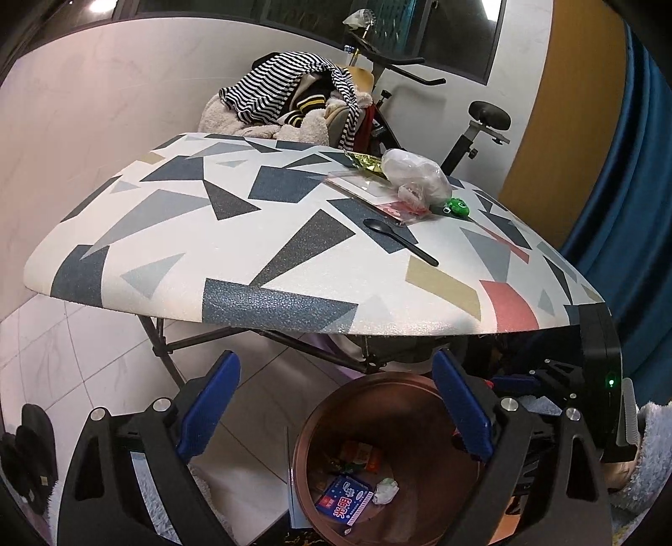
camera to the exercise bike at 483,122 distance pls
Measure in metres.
0.829 m
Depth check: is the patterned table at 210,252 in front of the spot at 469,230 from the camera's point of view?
yes
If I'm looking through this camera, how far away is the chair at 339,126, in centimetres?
73.7 cm
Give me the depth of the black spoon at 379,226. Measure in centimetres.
30.4 cm
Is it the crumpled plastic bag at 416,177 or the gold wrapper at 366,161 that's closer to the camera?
the crumpled plastic bag
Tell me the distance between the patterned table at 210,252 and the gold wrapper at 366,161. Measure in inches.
13.9 in
